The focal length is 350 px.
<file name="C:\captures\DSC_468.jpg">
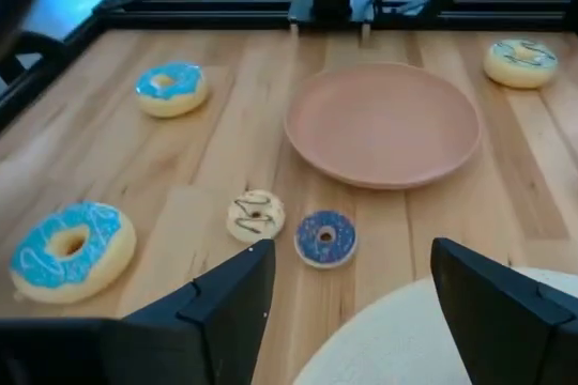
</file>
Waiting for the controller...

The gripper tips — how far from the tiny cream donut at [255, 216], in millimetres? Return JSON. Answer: {"value_mm": 183}
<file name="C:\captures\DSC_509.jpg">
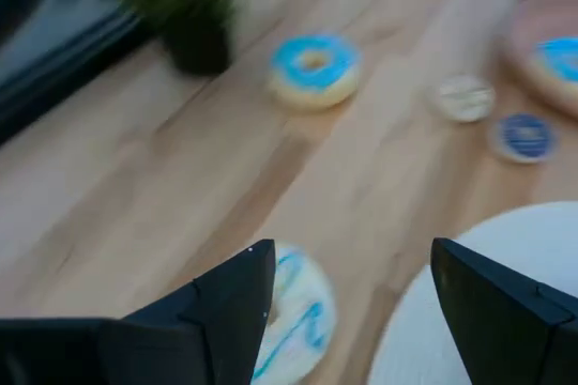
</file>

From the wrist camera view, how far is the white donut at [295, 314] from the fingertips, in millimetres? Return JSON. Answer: {"value_mm": 96}
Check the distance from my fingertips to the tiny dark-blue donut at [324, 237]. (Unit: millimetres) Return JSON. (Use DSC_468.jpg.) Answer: {"value_mm": 163}
